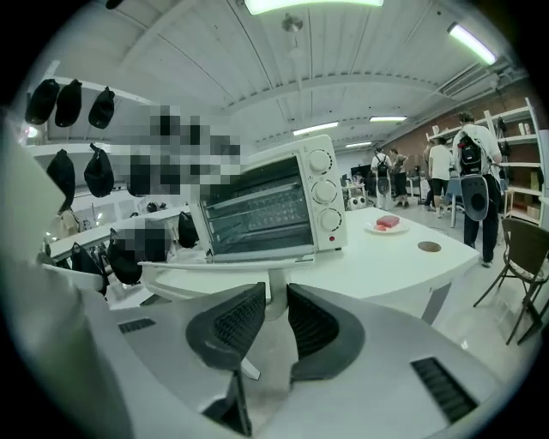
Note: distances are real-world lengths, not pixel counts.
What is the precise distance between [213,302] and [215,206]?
0.36 m

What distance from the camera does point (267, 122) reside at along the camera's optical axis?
9.265ft

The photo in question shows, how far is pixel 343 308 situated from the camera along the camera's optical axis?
2.41 inches

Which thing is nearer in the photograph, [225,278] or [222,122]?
[225,278]

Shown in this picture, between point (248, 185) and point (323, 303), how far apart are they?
0.32 m

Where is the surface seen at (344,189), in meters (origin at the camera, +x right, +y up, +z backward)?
(2.386, 1.096, -4.179)

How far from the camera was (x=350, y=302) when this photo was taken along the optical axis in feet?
0.22

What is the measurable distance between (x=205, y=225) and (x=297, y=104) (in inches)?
128.54

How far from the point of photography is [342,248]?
12.43 inches

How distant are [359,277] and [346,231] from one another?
0.343ft

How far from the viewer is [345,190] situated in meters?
4.23

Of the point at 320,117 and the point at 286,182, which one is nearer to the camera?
the point at 286,182

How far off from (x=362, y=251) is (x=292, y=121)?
3.86 m

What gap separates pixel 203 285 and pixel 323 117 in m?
4.24

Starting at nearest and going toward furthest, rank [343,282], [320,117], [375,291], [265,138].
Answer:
[375,291]
[343,282]
[320,117]
[265,138]

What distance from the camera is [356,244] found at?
1.026 feet

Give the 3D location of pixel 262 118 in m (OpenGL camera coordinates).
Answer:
(-0.347, 2.445, -2.635)

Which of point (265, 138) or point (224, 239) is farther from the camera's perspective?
point (265, 138)

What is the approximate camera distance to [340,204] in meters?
0.26

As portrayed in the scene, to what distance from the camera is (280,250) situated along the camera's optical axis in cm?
32.7

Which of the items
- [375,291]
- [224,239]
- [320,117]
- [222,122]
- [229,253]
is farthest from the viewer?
[320,117]

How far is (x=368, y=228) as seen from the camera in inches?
14.84

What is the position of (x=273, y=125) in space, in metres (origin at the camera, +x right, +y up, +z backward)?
(-0.089, 2.569, -3.050)
